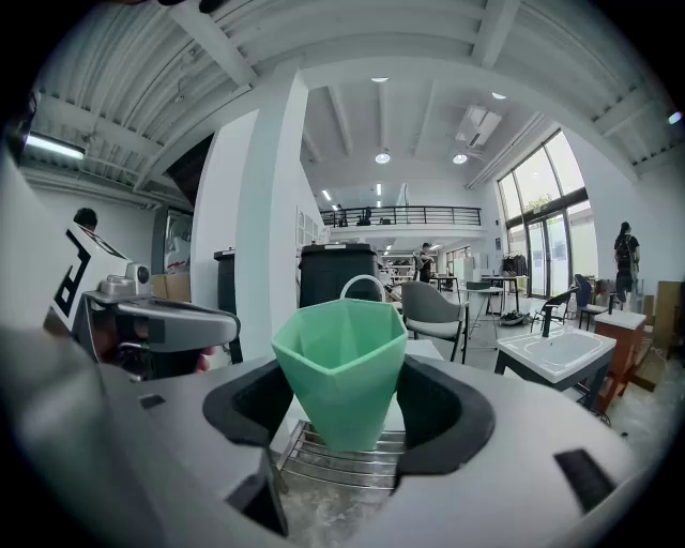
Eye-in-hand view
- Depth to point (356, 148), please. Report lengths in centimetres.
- About 501.2 centimetres.
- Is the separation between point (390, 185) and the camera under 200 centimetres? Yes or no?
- no
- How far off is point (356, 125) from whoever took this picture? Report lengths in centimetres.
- Roughly 405.5 centimetres from the viewpoint.
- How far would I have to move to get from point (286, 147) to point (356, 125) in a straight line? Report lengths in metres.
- Roughly 5.301 metres in a straight line.
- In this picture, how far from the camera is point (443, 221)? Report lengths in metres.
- Its depth is about 5.431 metres.
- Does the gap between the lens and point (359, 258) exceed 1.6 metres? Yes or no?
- no
